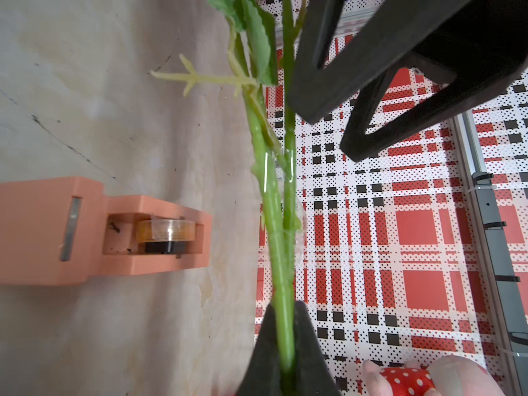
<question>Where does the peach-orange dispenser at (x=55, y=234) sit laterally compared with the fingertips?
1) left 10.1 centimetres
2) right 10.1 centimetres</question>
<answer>1</answer>
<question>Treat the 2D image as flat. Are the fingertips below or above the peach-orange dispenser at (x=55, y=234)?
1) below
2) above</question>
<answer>1</answer>
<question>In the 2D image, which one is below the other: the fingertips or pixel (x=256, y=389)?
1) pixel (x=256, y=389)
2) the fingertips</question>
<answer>1</answer>
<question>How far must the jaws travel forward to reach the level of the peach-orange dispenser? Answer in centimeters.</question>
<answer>1.6 centimetres.</answer>
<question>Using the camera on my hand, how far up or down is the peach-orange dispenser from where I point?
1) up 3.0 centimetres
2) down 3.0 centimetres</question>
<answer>1</answer>
